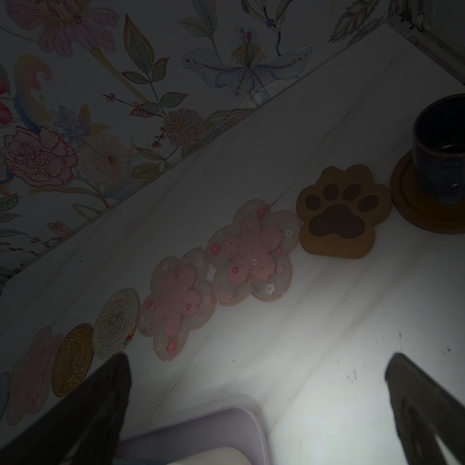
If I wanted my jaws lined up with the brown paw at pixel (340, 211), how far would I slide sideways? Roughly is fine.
Close to 11cm to the right.
